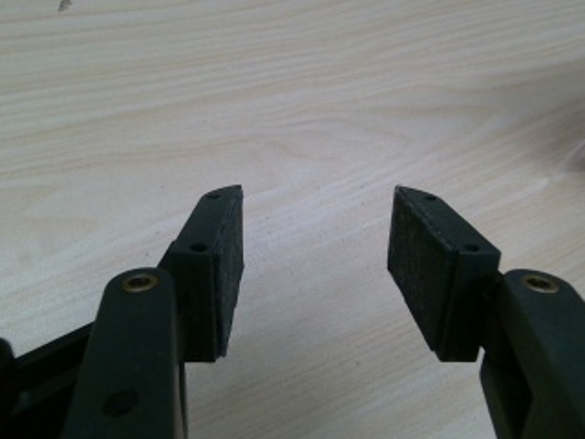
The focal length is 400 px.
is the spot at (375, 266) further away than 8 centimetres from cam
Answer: yep
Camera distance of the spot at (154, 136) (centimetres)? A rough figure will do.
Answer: 17 centimetres
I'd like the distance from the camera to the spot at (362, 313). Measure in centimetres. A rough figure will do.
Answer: 14 centimetres
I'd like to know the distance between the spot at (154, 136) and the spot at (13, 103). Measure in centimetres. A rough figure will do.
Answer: 6 centimetres
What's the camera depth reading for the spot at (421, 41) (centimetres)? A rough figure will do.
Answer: 23 centimetres
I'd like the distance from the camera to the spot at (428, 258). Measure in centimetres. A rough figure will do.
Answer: 9 centimetres
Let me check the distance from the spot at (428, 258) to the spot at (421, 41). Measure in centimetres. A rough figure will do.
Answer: 19 centimetres
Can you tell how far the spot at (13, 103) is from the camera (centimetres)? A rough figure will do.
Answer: 17 centimetres
